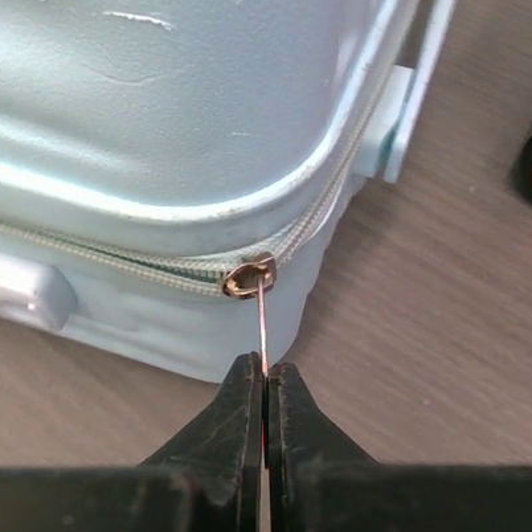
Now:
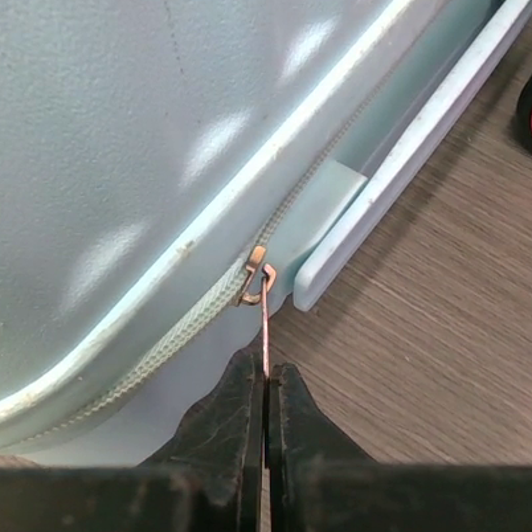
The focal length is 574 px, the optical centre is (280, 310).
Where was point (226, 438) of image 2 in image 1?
on the gripper
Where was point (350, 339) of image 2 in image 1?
[368, 383]
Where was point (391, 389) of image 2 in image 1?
[410, 433]
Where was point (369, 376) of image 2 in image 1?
[389, 420]
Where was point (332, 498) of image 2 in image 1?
on the gripper
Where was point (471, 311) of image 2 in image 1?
[484, 355]
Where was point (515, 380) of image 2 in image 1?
[530, 423]
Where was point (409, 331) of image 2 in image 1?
[425, 375]
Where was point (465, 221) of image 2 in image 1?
[473, 267]
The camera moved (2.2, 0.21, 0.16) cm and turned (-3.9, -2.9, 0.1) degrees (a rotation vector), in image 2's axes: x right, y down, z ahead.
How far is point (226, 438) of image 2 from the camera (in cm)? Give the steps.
Same point in image 1: it moves with the camera, so can't triangulate
Depth ≈ 9.1 cm
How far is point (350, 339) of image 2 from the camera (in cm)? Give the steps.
Same point in image 1: (368, 383)
Lens distortion: small
Without the rotation = (368, 383) rotated by (3.9, 2.9, -0.1) degrees = (397, 344)
Shift in x = 397 − 350 = 47 px
Pixels from centre = 397 − 280 = 117 px
Depth = (focal length × move right − pixels from centre × move ahead) ÷ shift = (574 × 2.2 − 117 × 0.16) ÷ 47 = (1262.8 − 18.72) ÷ 47 = 1244.08 ÷ 47 = 26.5 cm
